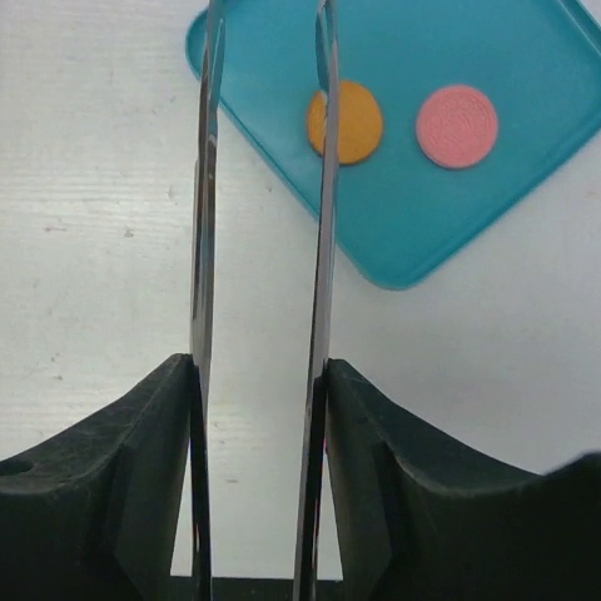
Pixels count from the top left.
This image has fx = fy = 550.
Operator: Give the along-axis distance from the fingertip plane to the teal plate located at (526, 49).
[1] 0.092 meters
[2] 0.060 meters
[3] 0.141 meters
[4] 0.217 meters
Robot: 4
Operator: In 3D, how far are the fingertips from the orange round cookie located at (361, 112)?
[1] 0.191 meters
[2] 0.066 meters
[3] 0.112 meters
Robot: 1
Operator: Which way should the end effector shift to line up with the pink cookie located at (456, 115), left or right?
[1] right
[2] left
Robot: 1
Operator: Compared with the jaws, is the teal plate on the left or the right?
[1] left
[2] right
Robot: 2
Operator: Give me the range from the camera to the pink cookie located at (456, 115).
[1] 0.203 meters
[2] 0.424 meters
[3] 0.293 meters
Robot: 3
